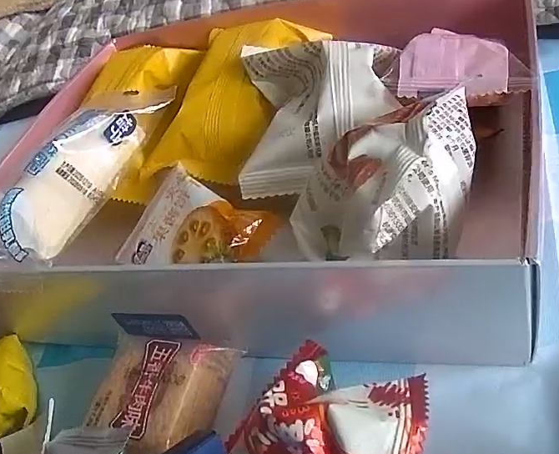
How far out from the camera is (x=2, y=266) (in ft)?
0.73

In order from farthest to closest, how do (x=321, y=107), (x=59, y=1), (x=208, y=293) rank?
(x=59, y=1) > (x=321, y=107) > (x=208, y=293)

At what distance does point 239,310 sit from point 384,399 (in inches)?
2.31

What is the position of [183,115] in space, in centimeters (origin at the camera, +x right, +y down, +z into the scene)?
(-4.4, -5.0, 27.7)

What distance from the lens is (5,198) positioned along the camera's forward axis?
230 mm

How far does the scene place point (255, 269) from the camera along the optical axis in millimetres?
177

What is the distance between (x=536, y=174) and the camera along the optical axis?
0.561 ft

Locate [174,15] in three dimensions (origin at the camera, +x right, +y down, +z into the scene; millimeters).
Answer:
(-76, -145, 408)

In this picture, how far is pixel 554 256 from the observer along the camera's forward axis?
20.2 centimetres

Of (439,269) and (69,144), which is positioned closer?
(439,269)

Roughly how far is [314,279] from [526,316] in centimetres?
6.0

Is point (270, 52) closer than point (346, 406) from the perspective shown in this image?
No

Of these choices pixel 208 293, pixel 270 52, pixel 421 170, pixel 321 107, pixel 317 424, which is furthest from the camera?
pixel 270 52

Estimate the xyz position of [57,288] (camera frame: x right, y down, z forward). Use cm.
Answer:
(-8.2, 2.0, 21.7)

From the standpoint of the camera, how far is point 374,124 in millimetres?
187

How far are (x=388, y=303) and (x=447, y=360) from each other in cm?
3.1

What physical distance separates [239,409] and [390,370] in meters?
0.05

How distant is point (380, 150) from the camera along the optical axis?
0.590 feet

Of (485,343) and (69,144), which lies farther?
(69,144)

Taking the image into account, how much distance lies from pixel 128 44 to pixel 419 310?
28.3 cm

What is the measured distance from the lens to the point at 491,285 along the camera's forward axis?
0.16m

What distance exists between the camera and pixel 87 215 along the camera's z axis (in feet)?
0.84

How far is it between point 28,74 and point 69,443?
0.36 metres
